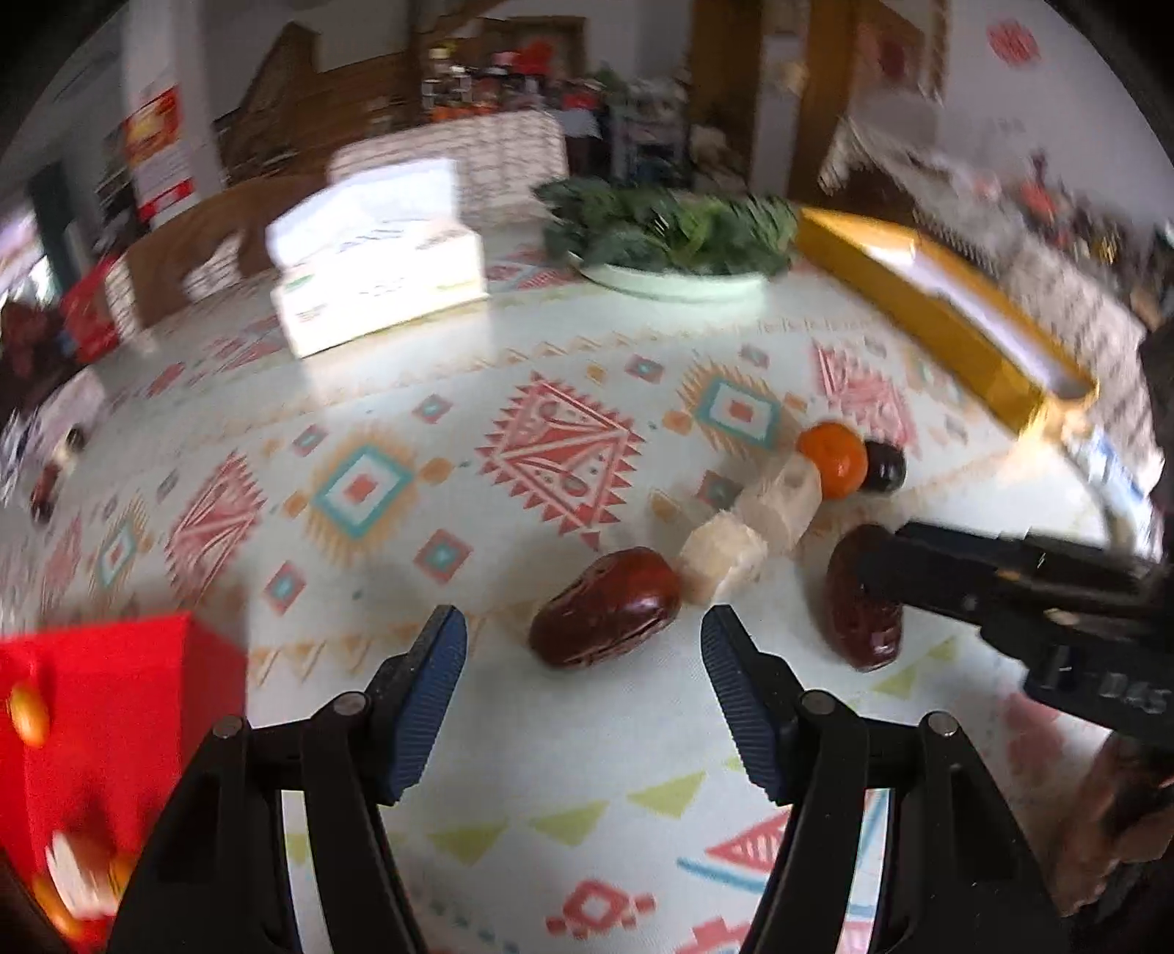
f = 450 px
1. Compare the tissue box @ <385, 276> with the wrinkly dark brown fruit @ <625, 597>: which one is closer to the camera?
wrinkly dark brown fruit
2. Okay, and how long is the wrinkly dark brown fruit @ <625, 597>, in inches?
1.8
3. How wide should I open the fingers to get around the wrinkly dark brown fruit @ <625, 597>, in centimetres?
2.6
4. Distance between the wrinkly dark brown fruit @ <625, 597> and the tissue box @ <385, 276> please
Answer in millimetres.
244
